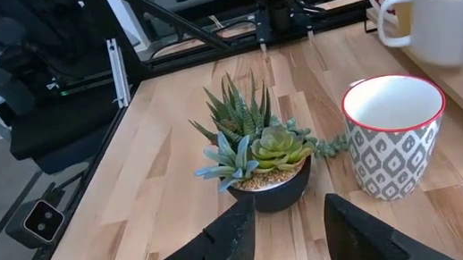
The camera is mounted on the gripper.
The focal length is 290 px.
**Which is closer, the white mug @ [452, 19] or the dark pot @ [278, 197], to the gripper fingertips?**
The dark pot

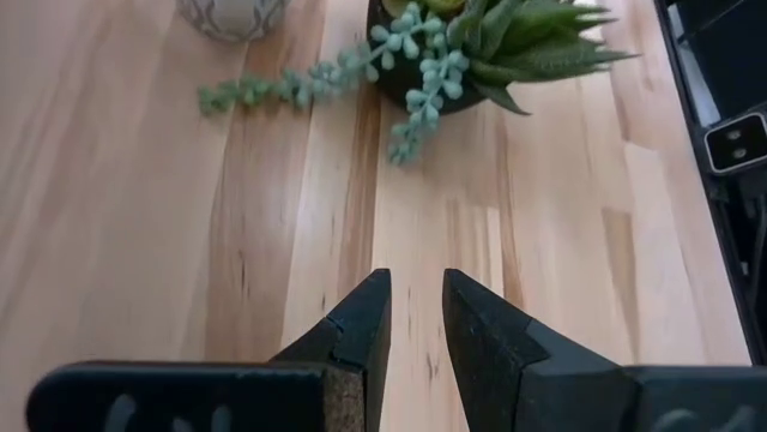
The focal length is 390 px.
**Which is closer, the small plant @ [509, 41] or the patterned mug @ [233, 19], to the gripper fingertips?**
The small plant

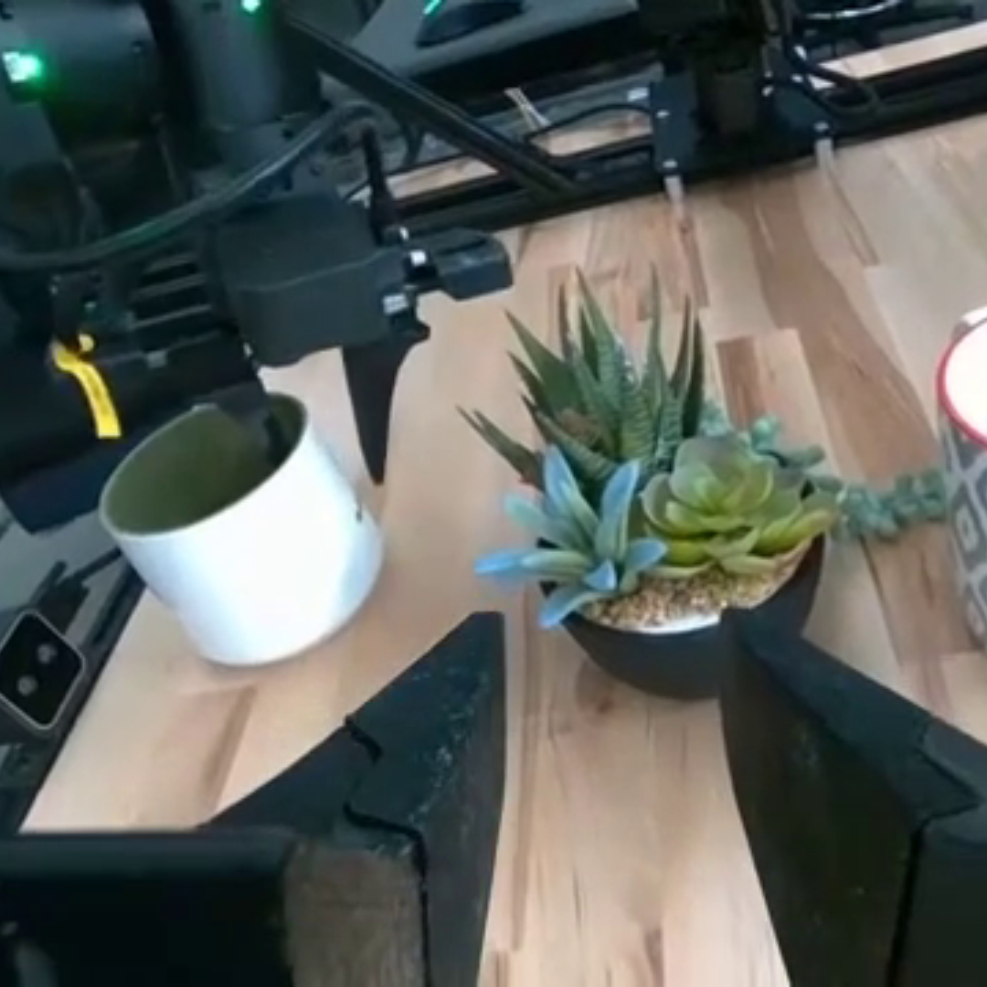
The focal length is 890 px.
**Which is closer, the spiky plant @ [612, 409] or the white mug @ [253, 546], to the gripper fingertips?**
The spiky plant

